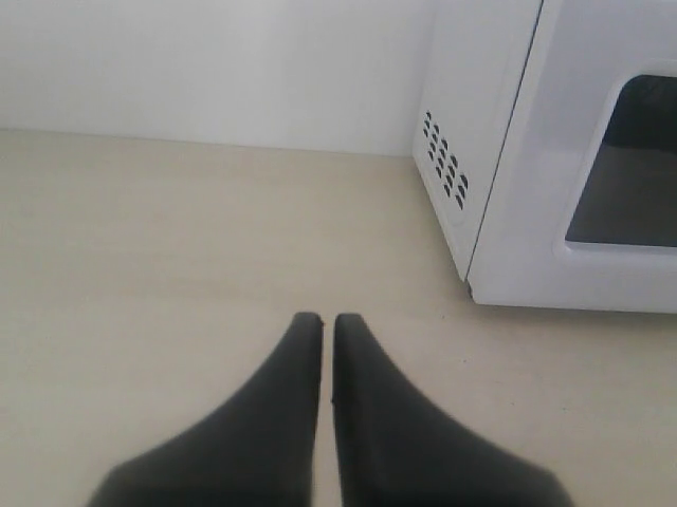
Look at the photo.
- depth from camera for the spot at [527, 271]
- Looks like 40 cm.
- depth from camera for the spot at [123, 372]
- Looks like 35 cm.
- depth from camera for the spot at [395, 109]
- Looks like 65 cm.
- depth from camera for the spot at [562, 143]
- Looks like 34 cm.
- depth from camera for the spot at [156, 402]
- Looks like 33 cm.
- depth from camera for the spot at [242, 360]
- Looks like 36 cm.
